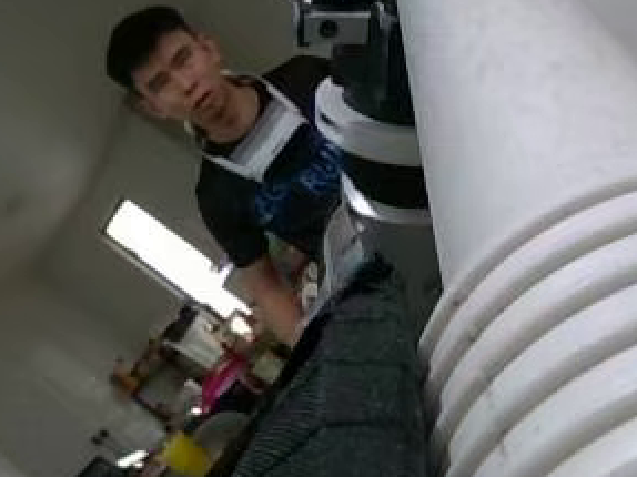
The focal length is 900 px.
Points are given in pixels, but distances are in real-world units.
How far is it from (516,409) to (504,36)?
0.272ft

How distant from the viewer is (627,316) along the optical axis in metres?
0.07

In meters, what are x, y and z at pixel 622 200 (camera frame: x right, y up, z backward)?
(0.027, 0.003, -0.078)

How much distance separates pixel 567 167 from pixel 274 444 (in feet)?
0.14

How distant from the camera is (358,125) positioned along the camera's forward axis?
369mm

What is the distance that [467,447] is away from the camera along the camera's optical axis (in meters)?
0.08

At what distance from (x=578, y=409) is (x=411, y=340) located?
17mm

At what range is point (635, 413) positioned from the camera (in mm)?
71

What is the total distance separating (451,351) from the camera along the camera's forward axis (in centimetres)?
8.0

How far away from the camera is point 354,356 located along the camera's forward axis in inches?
3.15

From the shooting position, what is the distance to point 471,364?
0.08 metres

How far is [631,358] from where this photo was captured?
0.241 feet

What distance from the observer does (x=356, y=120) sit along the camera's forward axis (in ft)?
1.21

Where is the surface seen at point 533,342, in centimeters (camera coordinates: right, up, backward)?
(1.9, -0.9, -7.8)

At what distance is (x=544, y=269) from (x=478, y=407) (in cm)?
1.3

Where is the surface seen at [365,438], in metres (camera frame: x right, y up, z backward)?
(0.004, -0.017, -0.075)
